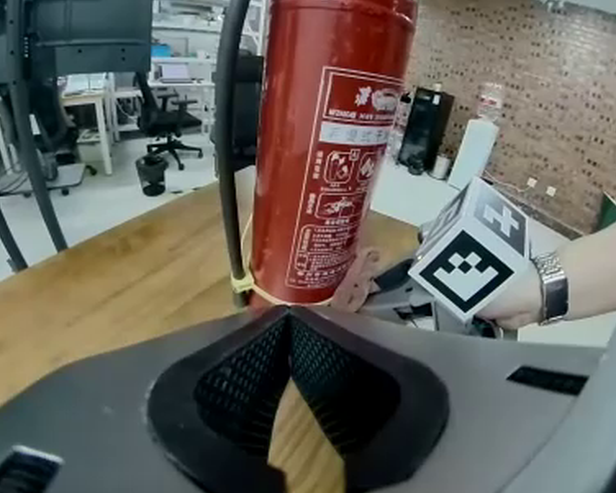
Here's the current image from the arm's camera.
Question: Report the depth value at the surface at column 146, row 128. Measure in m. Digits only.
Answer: 1.7

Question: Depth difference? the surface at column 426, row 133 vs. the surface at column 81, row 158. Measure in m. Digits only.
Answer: 1.0

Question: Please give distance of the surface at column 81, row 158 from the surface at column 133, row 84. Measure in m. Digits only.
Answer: 1.2

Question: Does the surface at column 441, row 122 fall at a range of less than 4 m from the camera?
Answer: yes

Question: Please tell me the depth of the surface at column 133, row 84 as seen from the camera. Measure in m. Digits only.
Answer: 2.1

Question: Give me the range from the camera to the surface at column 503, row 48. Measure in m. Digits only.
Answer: 1.9

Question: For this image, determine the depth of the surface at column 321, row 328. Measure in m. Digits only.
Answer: 0.1

